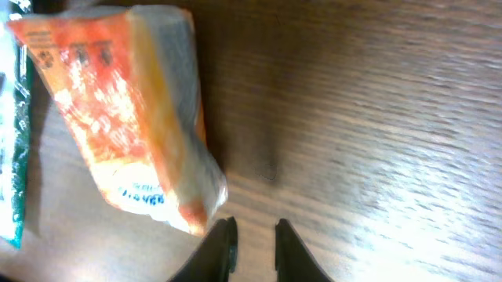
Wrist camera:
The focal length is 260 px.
- To point the jaws dead-on at the packet at (x=112, y=53), how much should they move horizontally and vertically in the end effector's frame?
- 3.2 cm left, 6.5 cm up
